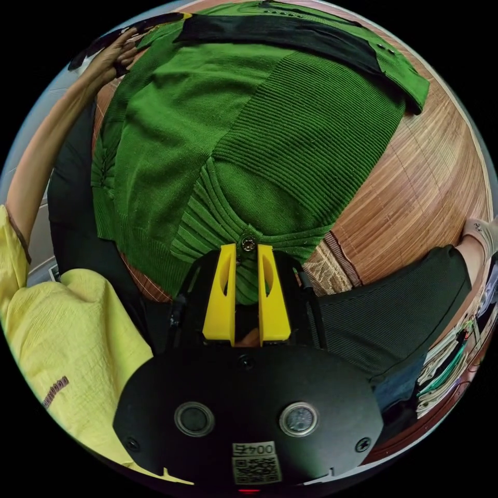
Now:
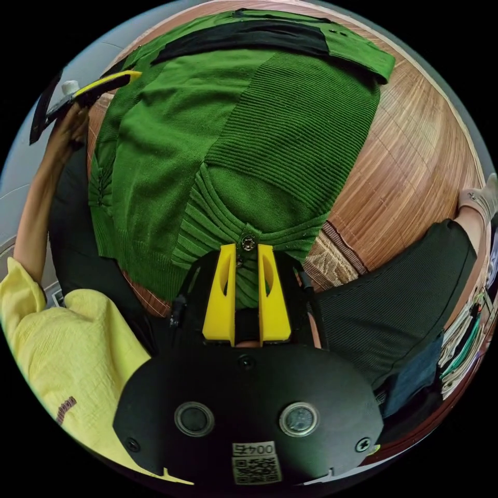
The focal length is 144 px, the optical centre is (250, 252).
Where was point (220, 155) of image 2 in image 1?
[228, 150]
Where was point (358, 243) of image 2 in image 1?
[357, 257]
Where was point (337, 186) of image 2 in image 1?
[346, 198]
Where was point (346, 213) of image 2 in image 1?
[350, 225]
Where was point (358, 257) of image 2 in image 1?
[355, 269]
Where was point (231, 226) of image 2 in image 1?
[232, 225]
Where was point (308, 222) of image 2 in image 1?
[311, 231]
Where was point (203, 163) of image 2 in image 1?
[210, 157]
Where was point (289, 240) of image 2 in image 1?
[289, 246]
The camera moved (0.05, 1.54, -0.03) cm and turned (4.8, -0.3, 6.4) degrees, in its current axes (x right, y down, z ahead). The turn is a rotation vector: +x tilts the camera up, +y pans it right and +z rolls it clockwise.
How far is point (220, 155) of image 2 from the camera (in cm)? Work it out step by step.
In image 1: (228, 150)
Lens distortion: too large to triangulate
Estimated depth ≈ 14.8 cm
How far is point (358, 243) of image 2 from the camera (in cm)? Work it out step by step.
In image 1: (357, 257)
Lens distortion: too large to triangulate
Estimated depth ≈ 16.3 cm
